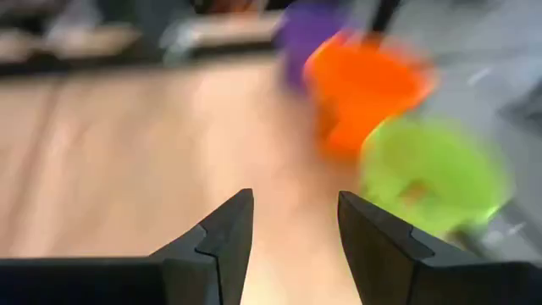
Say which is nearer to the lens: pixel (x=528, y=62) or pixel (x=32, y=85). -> Pixel (x=528, y=62) and pixel (x=32, y=85) differ in depth, and the closer of them is pixel (x=32, y=85).
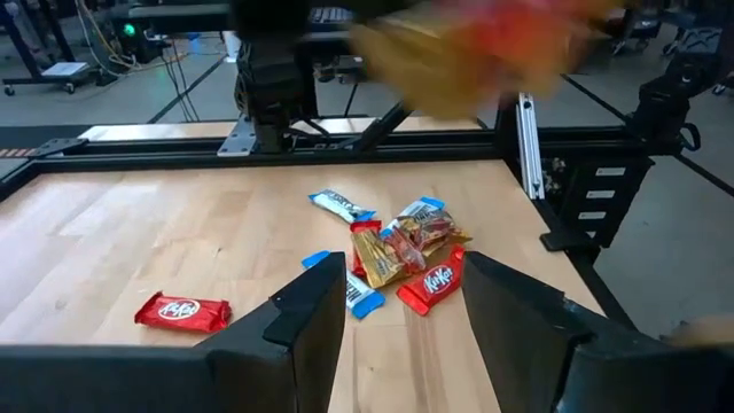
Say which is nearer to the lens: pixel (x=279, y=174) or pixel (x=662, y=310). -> Pixel (x=279, y=174) and pixel (x=662, y=310) differ in depth, and the closer of them is pixel (x=279, y=174).
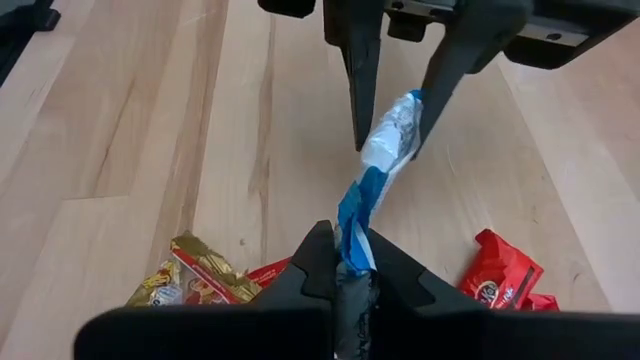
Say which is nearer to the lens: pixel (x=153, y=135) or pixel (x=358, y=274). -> Pixel (x=153, y=135) and pixel (x=358, y=274) differ in depth, and the closer of them is pixel (x=358, y=274).
